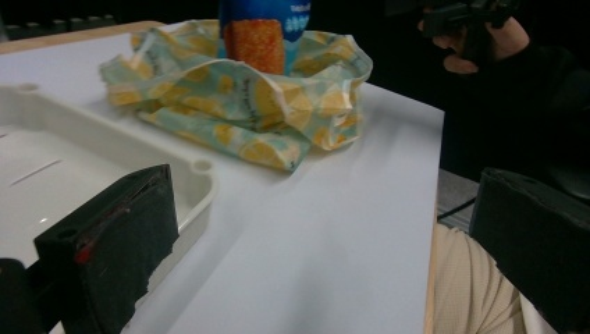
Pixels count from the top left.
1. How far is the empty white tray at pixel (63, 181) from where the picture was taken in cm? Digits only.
21.9
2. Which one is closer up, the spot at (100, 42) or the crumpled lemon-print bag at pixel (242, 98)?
crumpled lemon-print bag at pixel (242, 98)
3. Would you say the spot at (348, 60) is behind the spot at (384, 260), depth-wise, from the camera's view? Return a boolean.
True
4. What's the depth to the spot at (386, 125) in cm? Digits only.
41.1
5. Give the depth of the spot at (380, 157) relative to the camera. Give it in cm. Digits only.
34.3
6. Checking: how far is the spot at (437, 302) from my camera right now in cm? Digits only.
27.7
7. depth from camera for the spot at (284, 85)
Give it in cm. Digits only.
26.2
